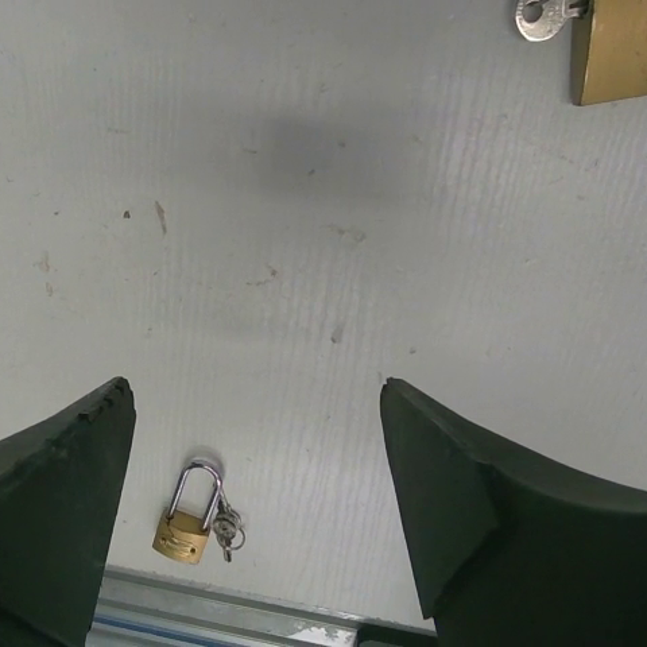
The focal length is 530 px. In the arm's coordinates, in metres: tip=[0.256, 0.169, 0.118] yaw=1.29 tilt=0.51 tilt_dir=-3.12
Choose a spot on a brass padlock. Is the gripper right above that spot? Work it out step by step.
Brass padlock: at (182, 535)
Going straight down, the gripper lands at: (296, 281)
Offset right in the picture ≈ -0.061 m
Offset up in the picture ≈ -0.154 m
Picture right, in the arm's axes = (cos(yaw), sin(yaw)) = (cos(1.29), sin(1.29)) = (0.277, 0.961)
Picture up, in the arm's axes = (-sin(yaw), cos(yaw)) = (-0.961, 0.277)
Move = offset right × picture right + offset up × picture up = -0.061 × (0.277, 0.961) + (-0.154) × (-0.961, 0.277) = (0.131, -0.101) m
New position = tip + move = (0.256, 0.169) + (0.131, -0.101) = (0.387, 0.068) m
Distance to move = √(0.131² + (-0.101)²) = 0.165 m
Lined up (within 0.02 m)? 0.165 ≥ 0.02, so no
